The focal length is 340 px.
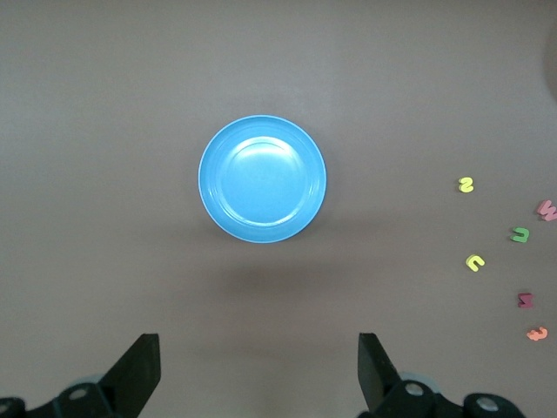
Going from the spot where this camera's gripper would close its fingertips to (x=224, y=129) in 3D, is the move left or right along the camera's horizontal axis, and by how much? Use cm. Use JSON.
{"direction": "left", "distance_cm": 7.4}

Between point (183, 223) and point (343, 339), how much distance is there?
1.115 ft

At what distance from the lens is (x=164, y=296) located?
574 millimetres

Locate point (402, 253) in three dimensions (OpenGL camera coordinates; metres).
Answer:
(0.203, -0.069, -0.564)

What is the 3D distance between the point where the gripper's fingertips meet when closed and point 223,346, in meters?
0.468

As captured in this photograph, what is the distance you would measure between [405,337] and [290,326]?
0.203 m

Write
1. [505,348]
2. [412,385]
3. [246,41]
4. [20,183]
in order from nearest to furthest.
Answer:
[412,385] < [246,41] < [20,183] < [505,348]

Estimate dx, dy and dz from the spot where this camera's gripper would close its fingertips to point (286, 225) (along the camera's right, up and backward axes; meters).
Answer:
(0.019, 0.043, -0.375)

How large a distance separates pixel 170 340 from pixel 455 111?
609 millimetres

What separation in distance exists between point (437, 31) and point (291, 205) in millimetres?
346

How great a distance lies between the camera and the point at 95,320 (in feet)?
1.903

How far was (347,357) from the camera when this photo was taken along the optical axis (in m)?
0.594

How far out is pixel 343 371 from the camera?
0.599m

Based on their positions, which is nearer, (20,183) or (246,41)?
(246,41)

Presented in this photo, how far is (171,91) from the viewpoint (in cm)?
51.9

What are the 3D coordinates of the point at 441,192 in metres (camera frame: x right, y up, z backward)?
(0.262, 0.034, -0.548)

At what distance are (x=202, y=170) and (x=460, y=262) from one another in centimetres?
45.4

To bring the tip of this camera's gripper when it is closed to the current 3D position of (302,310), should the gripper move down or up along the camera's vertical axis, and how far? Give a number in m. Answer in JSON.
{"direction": "down", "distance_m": 0.105}

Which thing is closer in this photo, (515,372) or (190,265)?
(190,265)

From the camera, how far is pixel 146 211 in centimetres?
55.0

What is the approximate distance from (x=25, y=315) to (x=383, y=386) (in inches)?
26.60

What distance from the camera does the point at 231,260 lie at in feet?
1.851

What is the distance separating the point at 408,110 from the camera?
0.526m

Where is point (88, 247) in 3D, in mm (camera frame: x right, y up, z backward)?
(-322, -58, -559)

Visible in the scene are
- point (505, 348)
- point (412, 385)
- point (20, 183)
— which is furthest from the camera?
point (505, 348)

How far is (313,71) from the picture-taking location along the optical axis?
0.516 m

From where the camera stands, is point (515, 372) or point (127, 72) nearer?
point (127, 72)
